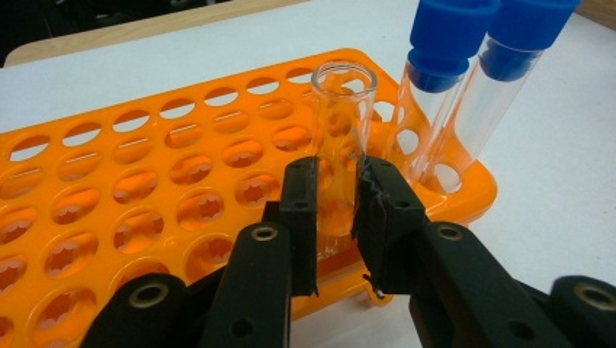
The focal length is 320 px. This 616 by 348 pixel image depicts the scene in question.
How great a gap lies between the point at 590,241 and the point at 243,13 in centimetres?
38.6

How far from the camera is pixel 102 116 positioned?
156mm

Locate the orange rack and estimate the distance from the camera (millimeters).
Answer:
[146, 181], 130 millimeters

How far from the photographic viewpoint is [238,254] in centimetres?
6.5

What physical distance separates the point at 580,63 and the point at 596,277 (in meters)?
0.200

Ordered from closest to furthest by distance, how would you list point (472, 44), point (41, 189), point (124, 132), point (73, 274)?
point (472, 44) < point (73, 274) < point (41, 189) < point (124, 132)

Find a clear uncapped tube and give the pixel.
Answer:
[340,138]

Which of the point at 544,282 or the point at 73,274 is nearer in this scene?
the point at 73,274

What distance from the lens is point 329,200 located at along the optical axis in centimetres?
8.6

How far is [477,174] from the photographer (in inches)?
4.89

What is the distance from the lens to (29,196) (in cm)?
12.7

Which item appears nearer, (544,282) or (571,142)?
(544,282)

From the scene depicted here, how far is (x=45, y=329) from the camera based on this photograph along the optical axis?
9.7cm

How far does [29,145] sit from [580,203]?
0.935 ft

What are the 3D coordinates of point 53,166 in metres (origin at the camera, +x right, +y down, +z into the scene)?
(-0.112, -0.004, 0.137)

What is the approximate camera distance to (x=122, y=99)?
0.245 metres

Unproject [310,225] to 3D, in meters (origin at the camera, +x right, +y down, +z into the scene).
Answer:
(0.000, 0.012, 0.077)

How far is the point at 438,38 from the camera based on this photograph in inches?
2.63

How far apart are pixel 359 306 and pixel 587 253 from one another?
116 millimetres
